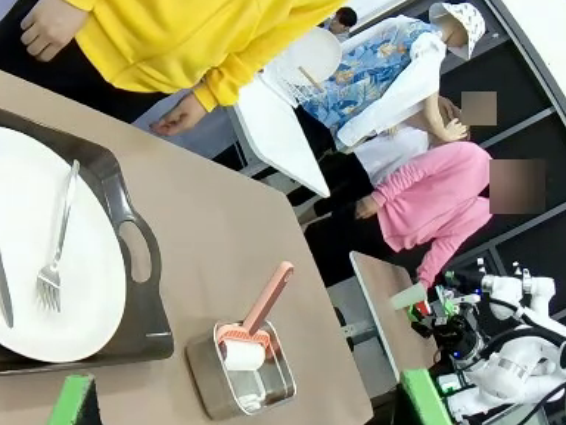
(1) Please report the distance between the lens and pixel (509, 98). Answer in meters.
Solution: 4.791 m
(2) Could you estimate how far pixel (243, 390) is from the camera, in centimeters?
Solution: 73.2 cm
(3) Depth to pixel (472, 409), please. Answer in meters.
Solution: 1.961 m
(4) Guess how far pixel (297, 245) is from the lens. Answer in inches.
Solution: 48.5 in
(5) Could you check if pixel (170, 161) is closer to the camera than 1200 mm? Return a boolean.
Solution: True
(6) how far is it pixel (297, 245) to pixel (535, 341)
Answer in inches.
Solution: 23.7 in
